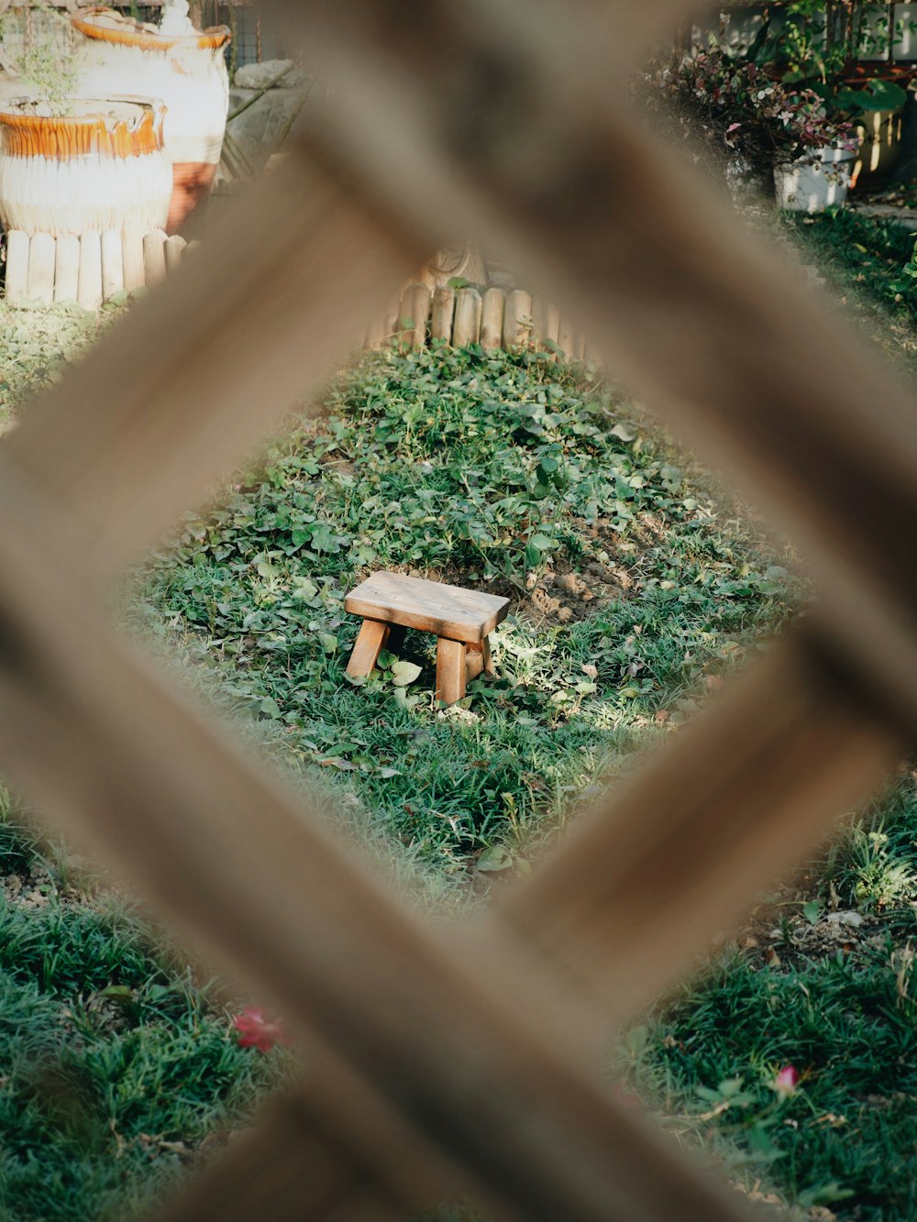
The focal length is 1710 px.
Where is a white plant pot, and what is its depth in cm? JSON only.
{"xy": [167, 81], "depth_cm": 483.9}
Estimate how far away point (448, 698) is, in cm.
273.9
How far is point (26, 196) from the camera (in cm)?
424.0
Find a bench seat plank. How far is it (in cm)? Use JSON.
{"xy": [427, 606], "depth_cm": 274.8}
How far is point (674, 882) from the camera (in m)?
1.664
